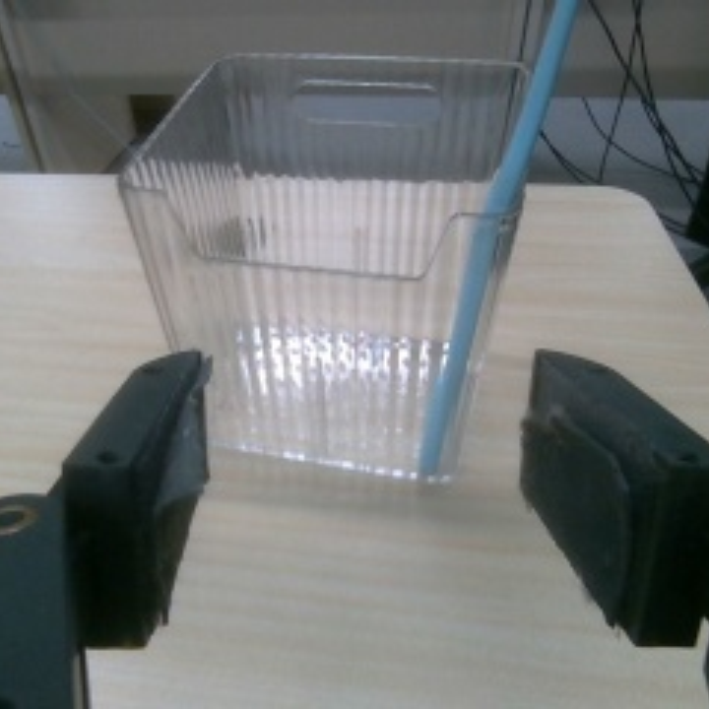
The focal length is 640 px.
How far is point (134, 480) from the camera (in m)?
0.069
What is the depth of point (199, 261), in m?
0.185
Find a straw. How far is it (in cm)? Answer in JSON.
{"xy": [512, 172], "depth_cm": 15.9}
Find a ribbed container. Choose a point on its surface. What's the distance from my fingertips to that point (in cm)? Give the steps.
Where the fingertips would meet: pixel (360, 391), depth ≈ 11.2 cm
Ribbed container: pixel (308, 178), depth ≈ 25.3 cm
Forward = object depth - fingertip depth = 25.3 - 11.2 = 14.1 cm
Right of the fingertips ≈ -0.9 cm
Down from the fingertips ≈ -7.6 cm
Straight-line distance = sqrt(forward^2 + right^2 + down^2) = sqrt(14.1^2 + (-0.9)^2 + (-7.6)^2) = 16.0 cm
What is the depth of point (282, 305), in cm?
18.8
